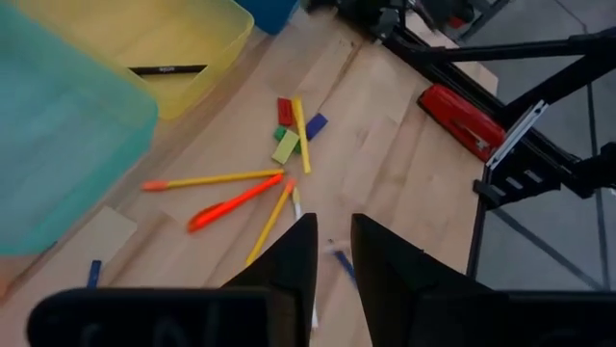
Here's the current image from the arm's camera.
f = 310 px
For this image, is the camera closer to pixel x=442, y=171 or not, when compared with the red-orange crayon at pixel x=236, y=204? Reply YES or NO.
NO
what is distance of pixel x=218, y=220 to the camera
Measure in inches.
Roughly 14.6 inches from the viewpoint.
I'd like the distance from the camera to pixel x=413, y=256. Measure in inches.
Depth: 2.9 inches.
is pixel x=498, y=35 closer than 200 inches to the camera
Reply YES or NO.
YES
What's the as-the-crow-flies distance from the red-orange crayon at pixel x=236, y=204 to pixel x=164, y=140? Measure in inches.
~4.7 inches
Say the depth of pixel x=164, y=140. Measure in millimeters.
Maybe 382 millimeters.
